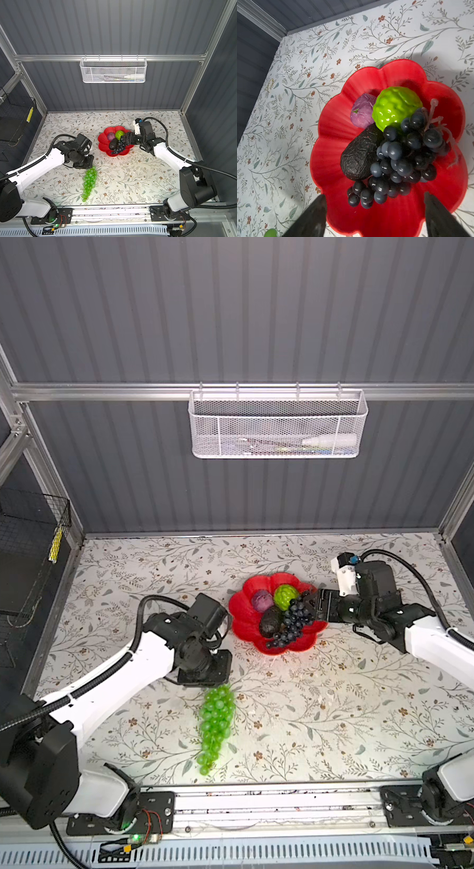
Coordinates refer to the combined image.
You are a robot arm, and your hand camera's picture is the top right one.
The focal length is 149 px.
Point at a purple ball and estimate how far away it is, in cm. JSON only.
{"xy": [362, 111], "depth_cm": 23.8}
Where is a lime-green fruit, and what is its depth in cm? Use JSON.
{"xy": [396, 108], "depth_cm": 19.2}
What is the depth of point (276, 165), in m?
0.398
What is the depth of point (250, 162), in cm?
46.8
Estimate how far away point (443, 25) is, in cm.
27.5
